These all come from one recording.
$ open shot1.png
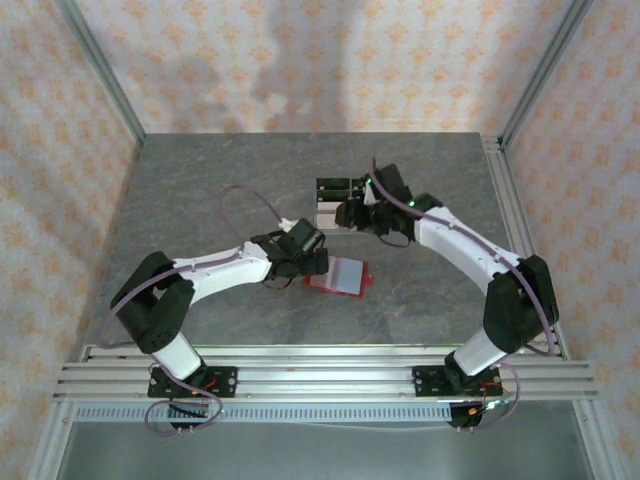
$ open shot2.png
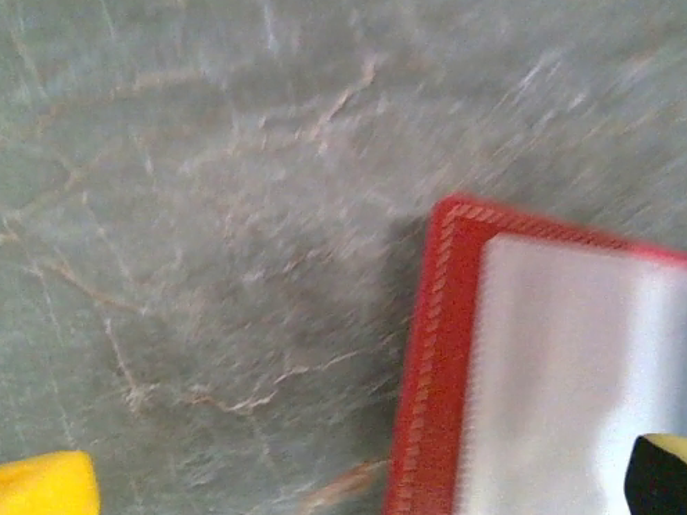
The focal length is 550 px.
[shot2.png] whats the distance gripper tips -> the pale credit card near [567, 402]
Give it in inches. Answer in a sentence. The pale credit card near [567, 402] lies roughly 2.4 inches from the fingertips.
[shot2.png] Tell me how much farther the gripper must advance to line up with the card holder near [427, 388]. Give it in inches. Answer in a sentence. The remaining forward travel before the fingers are even with the card holder near [427, 388] is 1.0 inches.
